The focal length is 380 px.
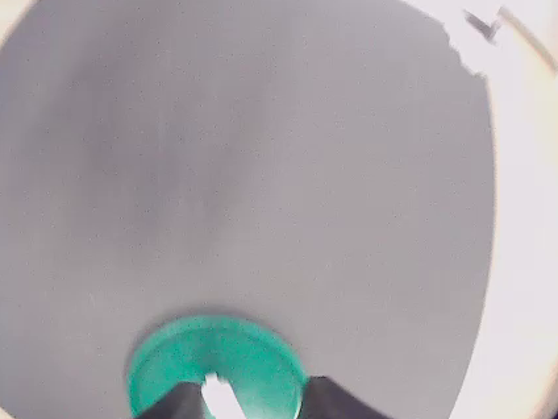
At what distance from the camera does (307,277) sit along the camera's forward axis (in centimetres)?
17.8

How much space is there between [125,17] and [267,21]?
97 millimetres

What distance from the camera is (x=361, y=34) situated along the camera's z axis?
22.7 cm

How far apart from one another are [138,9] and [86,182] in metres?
0.125

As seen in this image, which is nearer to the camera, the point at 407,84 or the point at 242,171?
the point at 242,171

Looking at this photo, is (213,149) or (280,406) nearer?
(280,406)

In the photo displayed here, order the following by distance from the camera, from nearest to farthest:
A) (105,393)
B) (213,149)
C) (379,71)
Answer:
(105,393)
(213,149)
(379,71)

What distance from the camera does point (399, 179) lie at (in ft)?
0.664

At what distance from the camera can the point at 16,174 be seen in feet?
0.516

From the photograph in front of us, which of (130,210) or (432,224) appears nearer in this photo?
(130,210)

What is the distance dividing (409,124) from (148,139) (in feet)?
0.505

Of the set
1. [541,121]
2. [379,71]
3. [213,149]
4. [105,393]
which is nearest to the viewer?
[105,393]

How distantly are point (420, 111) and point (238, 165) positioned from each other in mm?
125

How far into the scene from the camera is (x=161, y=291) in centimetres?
16.2

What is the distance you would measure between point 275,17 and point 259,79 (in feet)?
0.183

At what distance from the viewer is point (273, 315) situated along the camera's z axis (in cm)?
17.0

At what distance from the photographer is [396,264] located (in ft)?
0.622

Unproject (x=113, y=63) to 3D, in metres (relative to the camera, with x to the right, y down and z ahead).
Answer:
(-0.097, -0.086, 0.185)

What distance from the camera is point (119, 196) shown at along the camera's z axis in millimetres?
169

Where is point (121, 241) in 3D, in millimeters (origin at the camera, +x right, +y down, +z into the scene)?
(-74, 16, 164)

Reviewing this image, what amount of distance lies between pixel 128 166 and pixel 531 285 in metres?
0.297

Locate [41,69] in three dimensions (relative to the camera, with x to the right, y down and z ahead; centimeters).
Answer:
(-15.6, -9.1, 17.5)

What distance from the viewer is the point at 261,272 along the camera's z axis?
175mm
